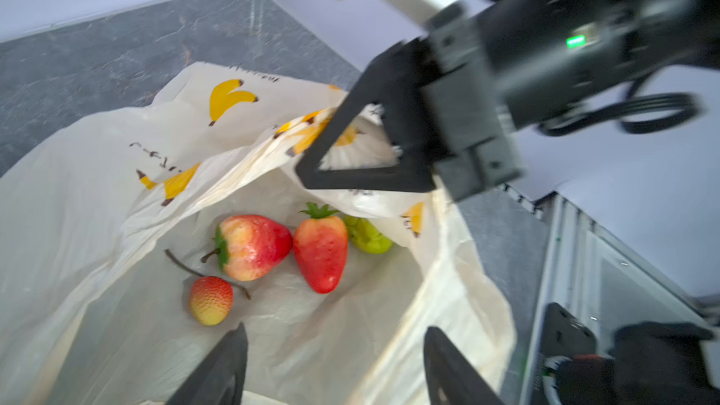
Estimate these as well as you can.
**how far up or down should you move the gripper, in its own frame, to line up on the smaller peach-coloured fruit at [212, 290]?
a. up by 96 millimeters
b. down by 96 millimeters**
b.

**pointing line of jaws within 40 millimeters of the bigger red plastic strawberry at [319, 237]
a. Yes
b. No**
b.

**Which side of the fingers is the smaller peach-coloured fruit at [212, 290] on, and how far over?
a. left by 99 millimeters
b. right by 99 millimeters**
a.

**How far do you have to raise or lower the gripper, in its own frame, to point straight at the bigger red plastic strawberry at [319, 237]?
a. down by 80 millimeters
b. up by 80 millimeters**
a.

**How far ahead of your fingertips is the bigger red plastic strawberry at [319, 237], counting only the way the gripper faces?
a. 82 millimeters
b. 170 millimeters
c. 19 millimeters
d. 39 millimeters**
b.

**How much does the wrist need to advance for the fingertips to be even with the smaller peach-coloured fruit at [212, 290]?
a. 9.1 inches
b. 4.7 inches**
b.

